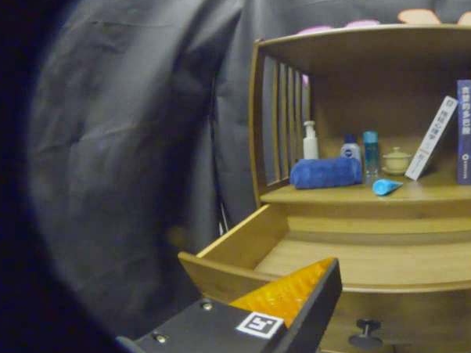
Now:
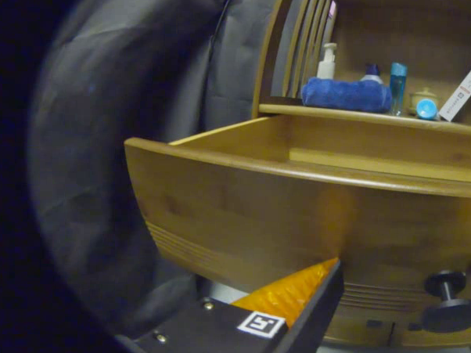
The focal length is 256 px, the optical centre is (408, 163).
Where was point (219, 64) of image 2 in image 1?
[221, 142]
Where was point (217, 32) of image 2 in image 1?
[211, 113]
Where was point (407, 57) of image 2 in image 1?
[377, 116]
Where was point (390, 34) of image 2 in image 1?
[359, 98]
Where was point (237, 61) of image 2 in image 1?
[236, 138]
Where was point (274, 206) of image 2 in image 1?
hidden
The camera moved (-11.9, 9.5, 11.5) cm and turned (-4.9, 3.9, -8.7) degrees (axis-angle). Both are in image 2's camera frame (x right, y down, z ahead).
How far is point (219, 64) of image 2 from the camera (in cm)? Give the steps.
Match in image 1: (221, 142)
Lens distortion: too large to triangulate
Depth by eye ≈ 56.0 cm
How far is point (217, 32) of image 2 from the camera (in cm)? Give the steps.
Match in image 1: (211, 113)
Lens distortion: too large to triangulate
Depth by eye ≈ 52.3 cm
